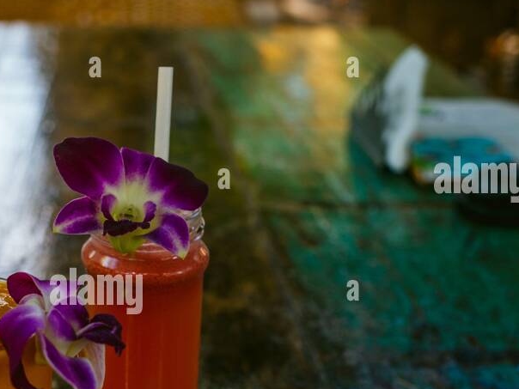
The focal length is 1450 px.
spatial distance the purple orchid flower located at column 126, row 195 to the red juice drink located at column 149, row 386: 100 mm.
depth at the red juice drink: 689 mm.
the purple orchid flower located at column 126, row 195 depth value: 640 mm.
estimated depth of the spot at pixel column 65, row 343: 599 mm.
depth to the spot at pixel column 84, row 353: 605 mm.
